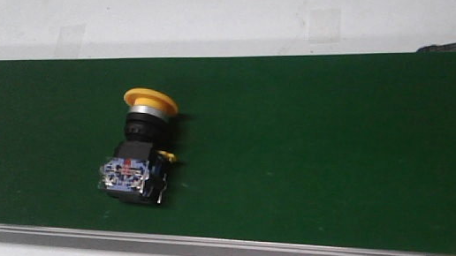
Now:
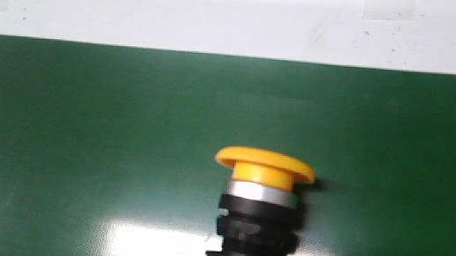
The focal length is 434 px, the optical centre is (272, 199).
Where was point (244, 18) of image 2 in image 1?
[234, 49]
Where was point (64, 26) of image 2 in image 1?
hidden
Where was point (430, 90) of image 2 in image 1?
[336, 64]
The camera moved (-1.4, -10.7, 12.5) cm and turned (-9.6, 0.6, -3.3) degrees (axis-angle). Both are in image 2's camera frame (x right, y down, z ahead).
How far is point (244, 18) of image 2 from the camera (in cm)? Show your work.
Same point in image 1: (234, 49)
Lens distortion: small
Corrected for the turn = (234, 49) rotated by (9.6, -0.6, 3.3) degrees = (238, -41)
Disparity in y = -41 − 18 = -59 px
Pixels from centre = -41 − 199 = -240 px
Depth = (focal length × move down − pixels from centre × move ahead) ÷ disparity = (434 × (-10.7) − (-240) × 12.5) ÷ (-59) = (-4643.8 − (-3000)) ÷ (-59) = -1643.8 ÷ (-59) = 27.9 cm
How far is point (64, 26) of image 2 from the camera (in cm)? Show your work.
Same point in image 1: hidden, so can't triangulate
Depth ≈ 29.3 cm
